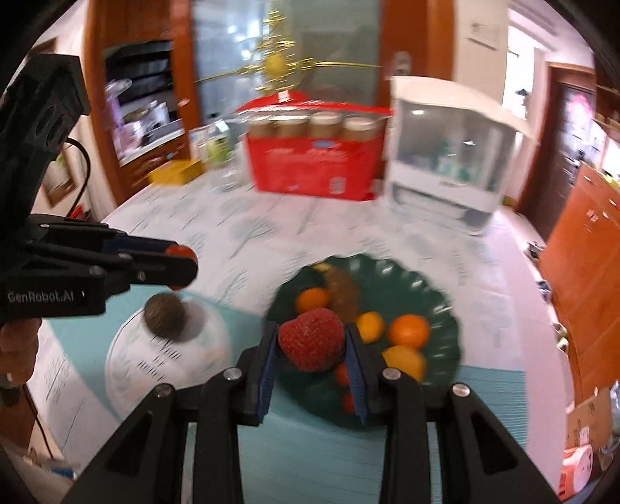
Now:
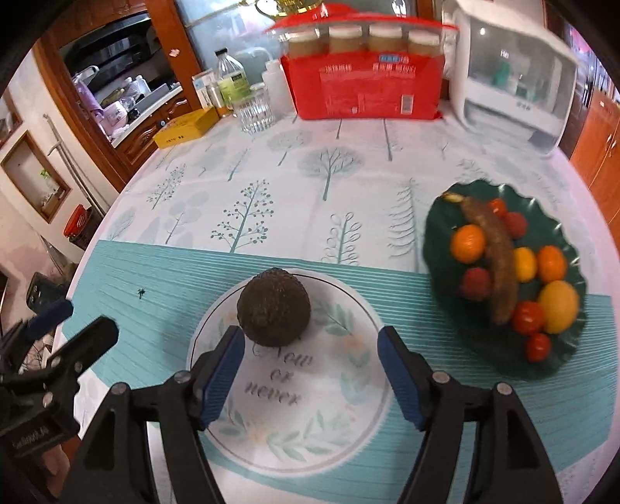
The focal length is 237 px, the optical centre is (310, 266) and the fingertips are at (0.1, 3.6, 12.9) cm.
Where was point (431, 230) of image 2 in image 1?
[284, 289]
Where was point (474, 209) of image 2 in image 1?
[333, 277]
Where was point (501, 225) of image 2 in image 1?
[355, 292]
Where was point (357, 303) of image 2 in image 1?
[221, 330]
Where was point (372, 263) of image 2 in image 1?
[242, 306]
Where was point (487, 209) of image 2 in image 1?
[347, 278]
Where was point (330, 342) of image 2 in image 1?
[195, 349]
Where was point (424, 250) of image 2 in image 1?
[272, 302]
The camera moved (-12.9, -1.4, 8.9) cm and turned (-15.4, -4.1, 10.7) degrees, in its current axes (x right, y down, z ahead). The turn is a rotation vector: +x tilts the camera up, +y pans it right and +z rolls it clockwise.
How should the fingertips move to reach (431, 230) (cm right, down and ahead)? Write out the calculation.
In image 1: (284, 289)
Lens distortion: too large to triangulate
Estimated depth: about 21.0 cm
Right of the camera: about 11.9 cm
Down from the camera: about -3.6 cm
From the fingertips = (right, down, depth) - fingertips = (11.9, -3.6, 21.0) - (0.1, 3.6, 12.9) = (11.8, -7.2, 8.1) cm
Between the fingers? no
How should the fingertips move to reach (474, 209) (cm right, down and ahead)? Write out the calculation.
In image 1: (333, 277)
Lens distortion: too large to triangulate
Estimated depth: about 20.1 cm
Right of the camera: about 17.1 cm
Down from the camera: about -6.0 cm
From the fingertips = (right, down, depth) - fingertips = (17.1, -6.0, 20.1) - (0.1, 3.6, 12.9) = (17.0, -9.6, 7.2) cm
Between the fingers? no
